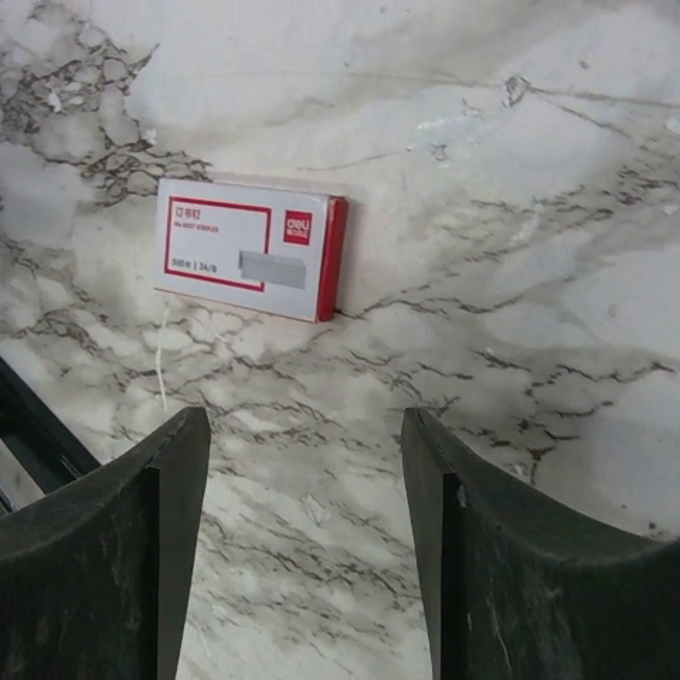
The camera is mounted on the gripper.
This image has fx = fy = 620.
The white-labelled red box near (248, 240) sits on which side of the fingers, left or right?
left
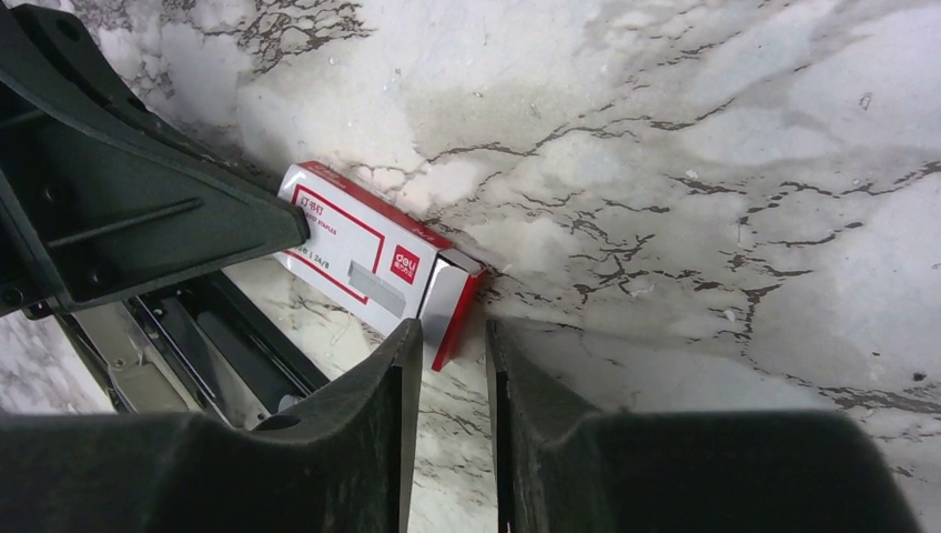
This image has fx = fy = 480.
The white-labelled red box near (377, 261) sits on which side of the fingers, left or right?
left
